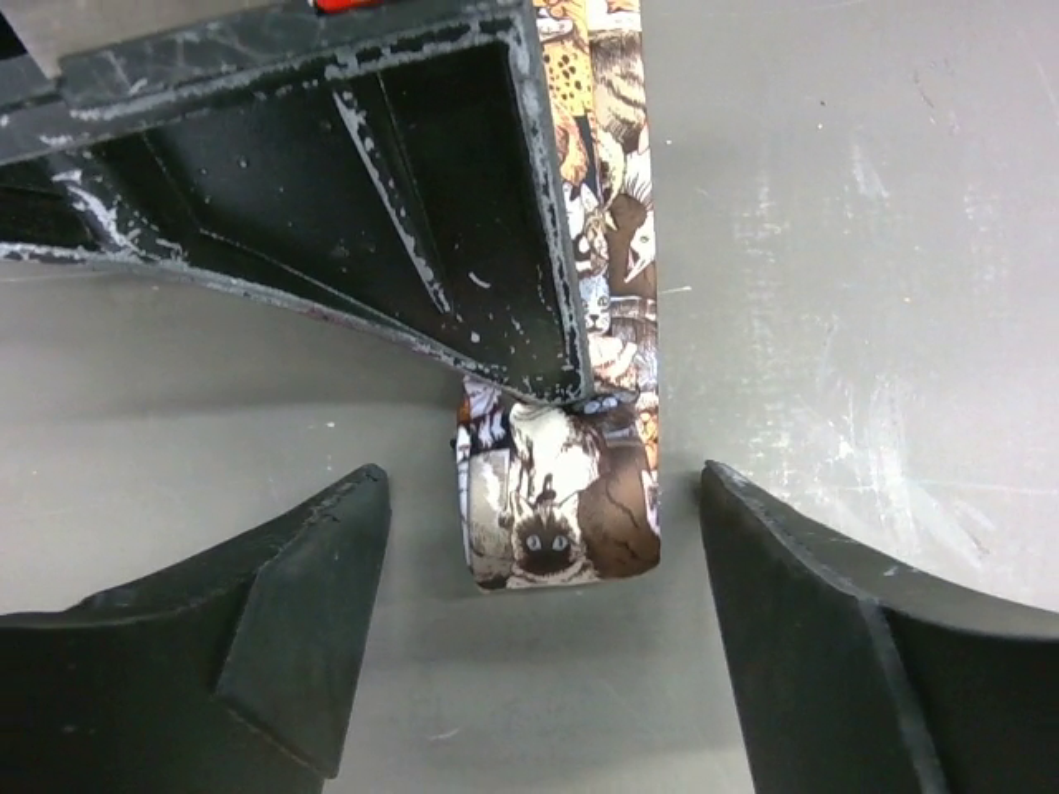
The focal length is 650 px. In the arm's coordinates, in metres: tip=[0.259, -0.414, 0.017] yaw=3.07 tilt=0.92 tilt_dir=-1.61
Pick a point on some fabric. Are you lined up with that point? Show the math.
Fabric: at (556, 480)
Where the gripper would land, going straight down: (542, 481)
Error right in the image: about 0.004 m
Error up in the image: about 0.002 m
Image right, in the arm's axes = (cos(yaw), sin(yaw)) = (cos(3.07), sin(3.07)) = (-0.997, 0.072)
Image up, in the arm's axes = (-sin(yaw), cos(yaw)) = (-0.072, -0.997)
Move = error right * image right + error up * image up = 0.004 * (-0.997, 0.072) + 0.002 * (-0.072, -0.997) = (-0.004, -0.002) m
Goal = tip + move = (0.259, -0.414) + (-0.004, -0.002) = (0.255, -0.416) m
Length of the move = sqrt((-0.004)^2 + (-0.002)^2) = 0.004 m
Lined up (within 0.02 m)? 0.004 < 0.02, so yes
